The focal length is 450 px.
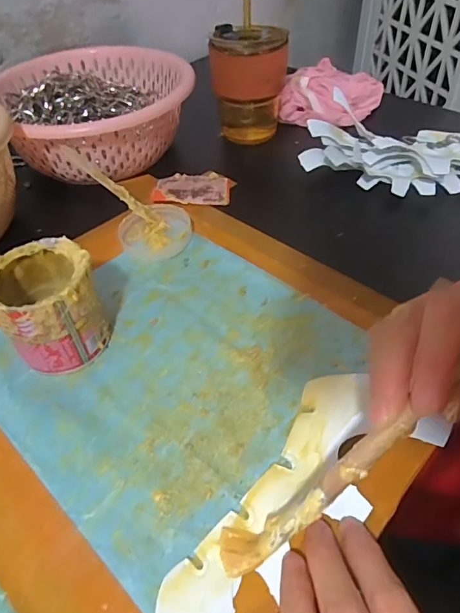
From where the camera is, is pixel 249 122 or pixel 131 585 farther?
pixel 249 122

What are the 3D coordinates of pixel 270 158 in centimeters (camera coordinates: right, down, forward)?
(4.7, -17.0, 51.1)

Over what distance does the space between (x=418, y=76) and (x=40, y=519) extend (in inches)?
32.22

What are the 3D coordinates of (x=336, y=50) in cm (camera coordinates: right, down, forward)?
(22.5, -54.0, 92.6)

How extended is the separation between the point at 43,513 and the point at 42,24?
537 millimetres

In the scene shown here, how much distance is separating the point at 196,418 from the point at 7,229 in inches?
10.52

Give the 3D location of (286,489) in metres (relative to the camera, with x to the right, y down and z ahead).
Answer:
(0.031, 0.102, 0.258)

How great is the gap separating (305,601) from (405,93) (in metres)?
0.816

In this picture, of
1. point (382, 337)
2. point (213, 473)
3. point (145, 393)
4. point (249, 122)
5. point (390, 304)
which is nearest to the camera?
point (382, 337)

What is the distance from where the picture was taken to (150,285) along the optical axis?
0.374 meters

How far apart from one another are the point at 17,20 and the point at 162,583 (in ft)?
1.954

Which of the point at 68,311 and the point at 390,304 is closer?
the point at 68,311

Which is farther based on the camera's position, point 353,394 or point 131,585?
point 353,394

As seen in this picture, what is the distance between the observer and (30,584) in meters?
0.233

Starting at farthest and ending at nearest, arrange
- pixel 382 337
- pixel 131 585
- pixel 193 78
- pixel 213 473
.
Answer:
pixel 193 78 > pixel 213 473 > pixel 131 585 > pixel 382 337

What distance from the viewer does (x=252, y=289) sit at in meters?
0.369

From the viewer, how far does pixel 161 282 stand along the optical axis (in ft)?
1.233

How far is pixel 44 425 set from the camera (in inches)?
11.48

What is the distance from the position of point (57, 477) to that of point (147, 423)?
2.36 inches

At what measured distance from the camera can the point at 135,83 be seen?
554 mm

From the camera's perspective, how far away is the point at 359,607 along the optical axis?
0.198m

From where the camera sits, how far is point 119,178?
0.470 metres

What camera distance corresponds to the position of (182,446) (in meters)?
0.281
